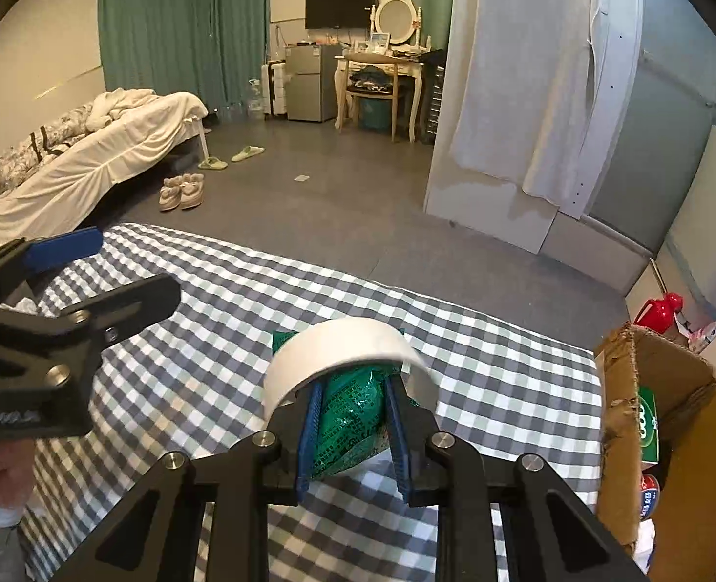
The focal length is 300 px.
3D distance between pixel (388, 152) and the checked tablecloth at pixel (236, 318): 2.08 m.
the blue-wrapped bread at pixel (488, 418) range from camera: Not in frame.
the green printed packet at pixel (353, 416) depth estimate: 0.11 m.
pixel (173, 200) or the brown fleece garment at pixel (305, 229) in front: Brown fleece garment not found.
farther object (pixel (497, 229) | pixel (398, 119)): Pixel (398, 119).
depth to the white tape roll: 0.12 m.
